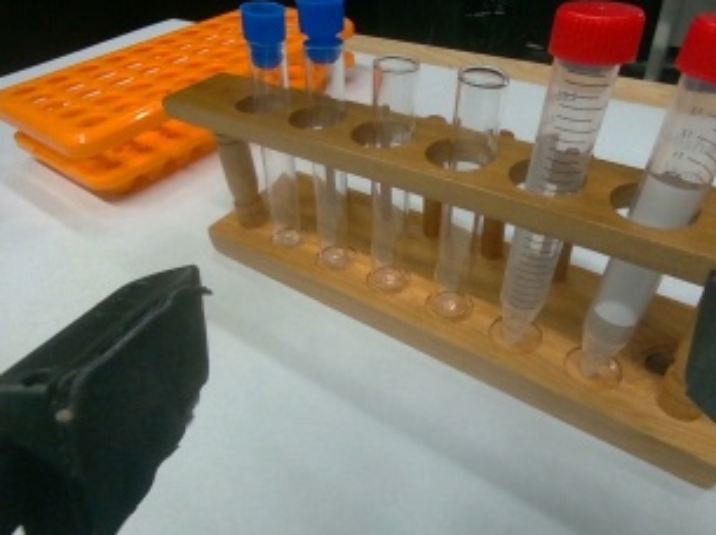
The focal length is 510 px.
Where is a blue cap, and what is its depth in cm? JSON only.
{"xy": [264, 31], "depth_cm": 17.9}
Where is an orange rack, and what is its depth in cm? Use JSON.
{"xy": [88, 118], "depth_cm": 30.0}
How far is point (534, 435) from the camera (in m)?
0.181
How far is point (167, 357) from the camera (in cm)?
7.1
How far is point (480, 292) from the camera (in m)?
0.216
